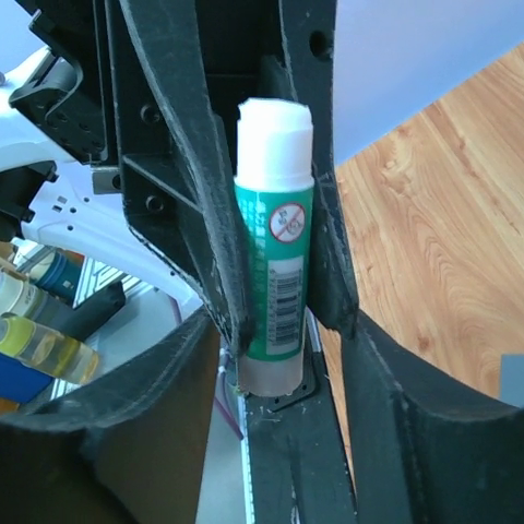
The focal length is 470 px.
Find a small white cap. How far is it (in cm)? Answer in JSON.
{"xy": [275, 120], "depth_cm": 10.1}
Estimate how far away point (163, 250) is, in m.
0.147
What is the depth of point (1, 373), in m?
2.478
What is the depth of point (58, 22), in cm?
21.9
